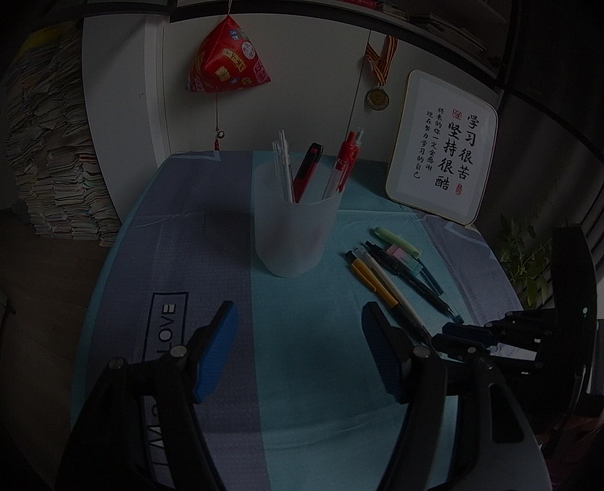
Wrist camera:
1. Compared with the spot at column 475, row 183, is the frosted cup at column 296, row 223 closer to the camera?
yes
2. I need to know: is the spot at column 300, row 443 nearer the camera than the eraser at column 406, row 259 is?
yes
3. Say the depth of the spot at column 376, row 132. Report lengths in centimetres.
60.2 centimetres
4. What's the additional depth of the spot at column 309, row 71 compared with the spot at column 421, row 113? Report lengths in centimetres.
16.7 centimetres
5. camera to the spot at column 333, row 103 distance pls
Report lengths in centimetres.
53.3 centimetres
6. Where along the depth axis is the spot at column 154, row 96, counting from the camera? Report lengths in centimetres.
41.9 centimetres
